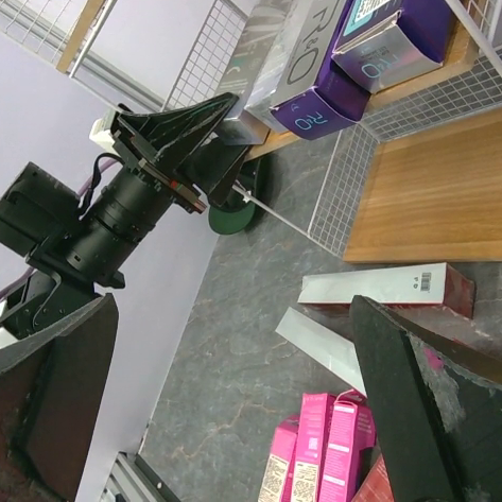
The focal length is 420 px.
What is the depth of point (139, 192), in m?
0.360
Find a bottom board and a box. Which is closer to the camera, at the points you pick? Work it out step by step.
Bottom board: pixel (470, 189), depth ≈ 45.3 cm
Box: pixel (393, 40), depth ≈ 20.4 cm
Compare the depths: 20.4 < 45.3
Answer: box
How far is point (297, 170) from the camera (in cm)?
78.6
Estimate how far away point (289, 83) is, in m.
0.266
